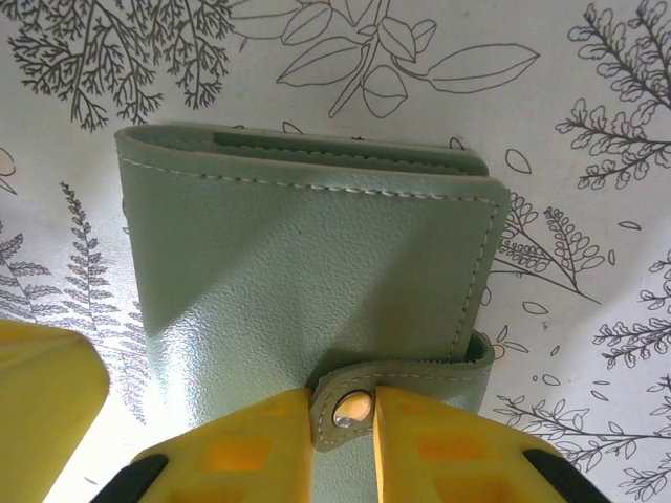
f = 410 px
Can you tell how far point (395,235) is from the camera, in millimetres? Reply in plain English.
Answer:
I'd estimate 77mm.
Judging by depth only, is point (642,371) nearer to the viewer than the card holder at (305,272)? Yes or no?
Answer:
No.
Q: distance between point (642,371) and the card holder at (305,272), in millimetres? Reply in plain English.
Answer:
That's roughly 92mm.
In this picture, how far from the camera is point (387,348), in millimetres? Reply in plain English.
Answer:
It's about 86mm away.
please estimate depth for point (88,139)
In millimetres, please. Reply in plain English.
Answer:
Looks like 93mm.
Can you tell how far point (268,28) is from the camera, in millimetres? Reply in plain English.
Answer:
It's about 80mm away.
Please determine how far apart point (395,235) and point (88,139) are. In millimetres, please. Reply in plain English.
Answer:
Estimated: 73mm.
